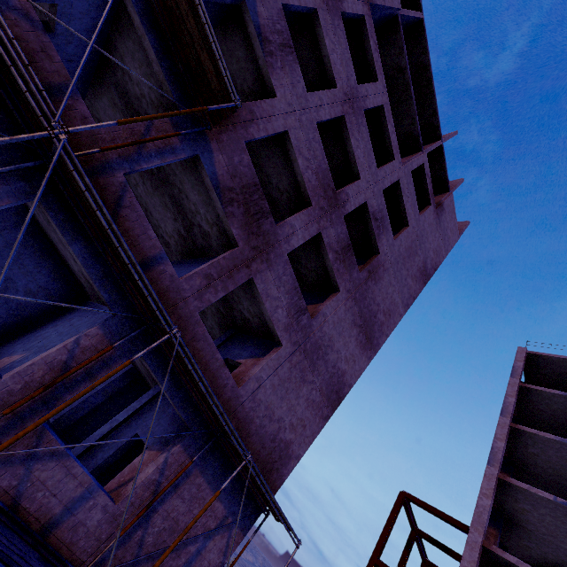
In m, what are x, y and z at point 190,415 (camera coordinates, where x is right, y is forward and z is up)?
(-2.66, 8.07, -3.75)

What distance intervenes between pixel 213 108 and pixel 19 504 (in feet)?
30.3

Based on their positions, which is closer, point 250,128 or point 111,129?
point 111,129

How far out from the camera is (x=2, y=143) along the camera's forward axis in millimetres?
4199

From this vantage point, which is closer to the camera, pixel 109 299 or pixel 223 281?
pixel 109 299

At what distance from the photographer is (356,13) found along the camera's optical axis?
13336 millimetres

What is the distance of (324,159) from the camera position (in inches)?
470

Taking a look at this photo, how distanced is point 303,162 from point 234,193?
12.0 feet

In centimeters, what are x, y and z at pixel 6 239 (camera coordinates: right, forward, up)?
(-1095, 1121, 173)

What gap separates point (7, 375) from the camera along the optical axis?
5.60 m

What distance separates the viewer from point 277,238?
1022 cm

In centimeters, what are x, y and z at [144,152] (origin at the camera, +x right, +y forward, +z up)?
(-350, 716, 330)

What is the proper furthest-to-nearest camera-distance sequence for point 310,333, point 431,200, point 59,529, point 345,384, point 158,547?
1. point 431,200
2. point 345,384
3. point 310,333
4. point 158,547
5. point 59,529

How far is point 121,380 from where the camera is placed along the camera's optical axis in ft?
45.6

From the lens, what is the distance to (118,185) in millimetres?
6770

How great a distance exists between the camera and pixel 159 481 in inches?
296

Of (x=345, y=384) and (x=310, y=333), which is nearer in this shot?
(x=310, y=333)

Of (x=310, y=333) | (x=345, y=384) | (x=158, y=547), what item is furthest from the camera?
(x=345, y=384)

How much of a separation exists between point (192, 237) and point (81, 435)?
10.4m

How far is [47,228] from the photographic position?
33.7 ft

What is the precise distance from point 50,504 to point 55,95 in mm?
8633

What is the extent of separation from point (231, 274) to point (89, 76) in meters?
9.59

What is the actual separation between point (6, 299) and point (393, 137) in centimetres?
1993
